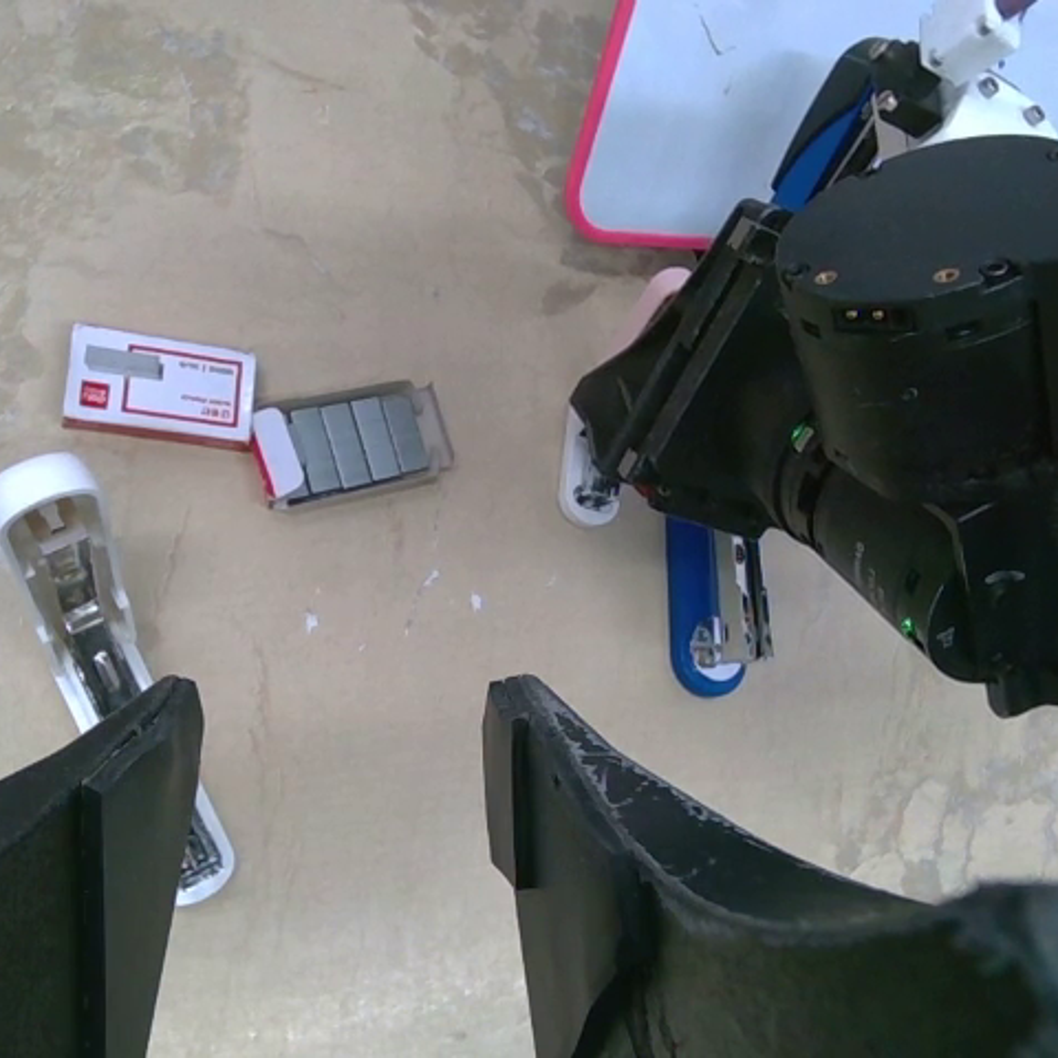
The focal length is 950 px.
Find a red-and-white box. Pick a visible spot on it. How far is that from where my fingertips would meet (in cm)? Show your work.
Where the fingertips would meet: pixel (354, 698), depth ≈ 14.8 cm
Red-and-white box: pixel (153, 386), depth ≈ 35.2 cm
Ahead = object depth - fingertip depth = 35.2 - 14.8 = 20.4 cm
Right of the fingertips ≈ -8.6 cm
Down from the fingertips ≈ -8.1 cm
Total distance = √(ahead² + right² + down²) = √(20.4² + (-8.6)² + (-8.1)²) = 23.6 cm
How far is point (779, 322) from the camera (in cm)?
28.1
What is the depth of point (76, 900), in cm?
8.7
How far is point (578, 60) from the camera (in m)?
0.472
